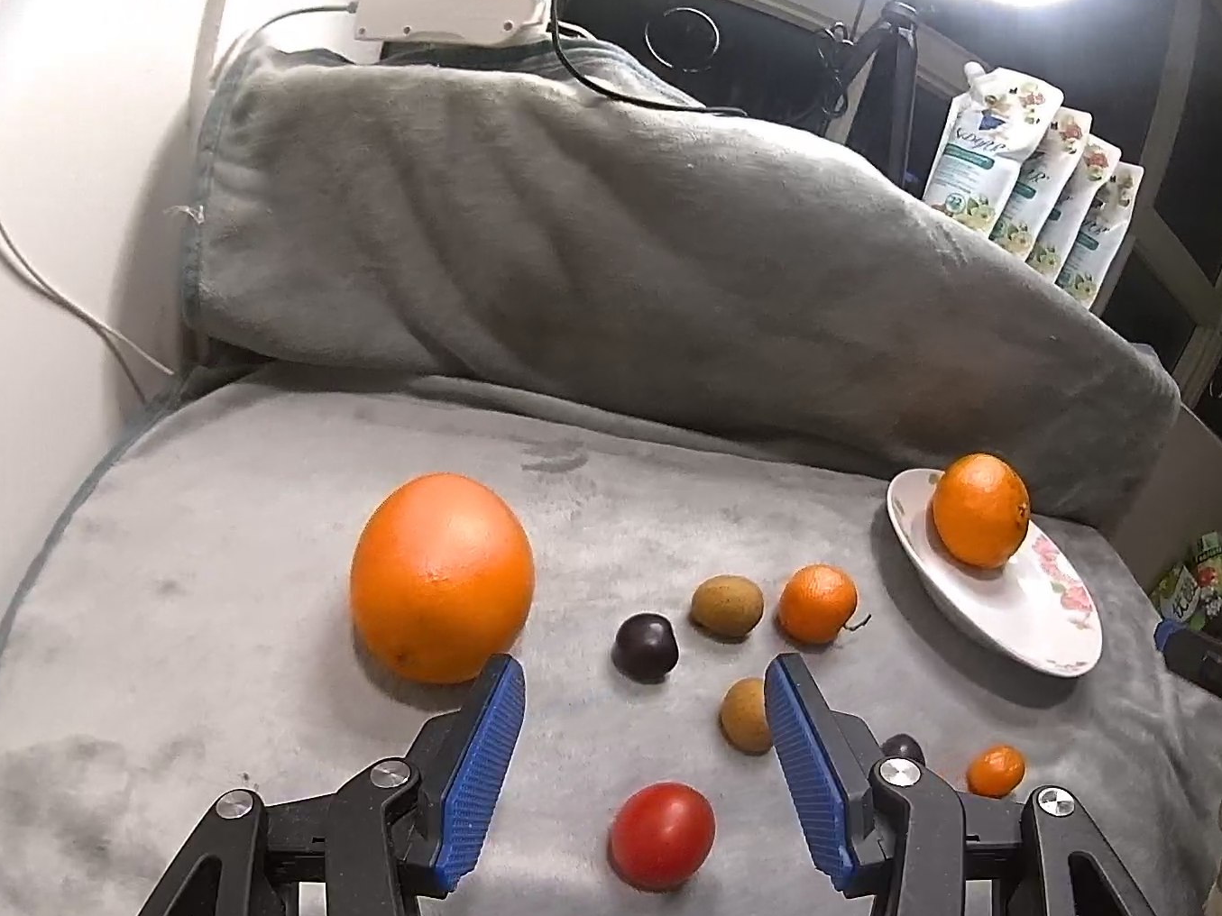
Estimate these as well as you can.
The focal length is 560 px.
Question: Working up from the photo's lower edge, would the mandarin seen at <816, 603> be met later than the red tomato seen at <663, 835>?
Options: no | yes
Answer: yes

Question: Treating the picture as a map oriented with south at the top, which is further south: the dark plum or the red tomato seen at <663, 835>?
Options: the red tomato | the dark plum
Answer: the dark plum

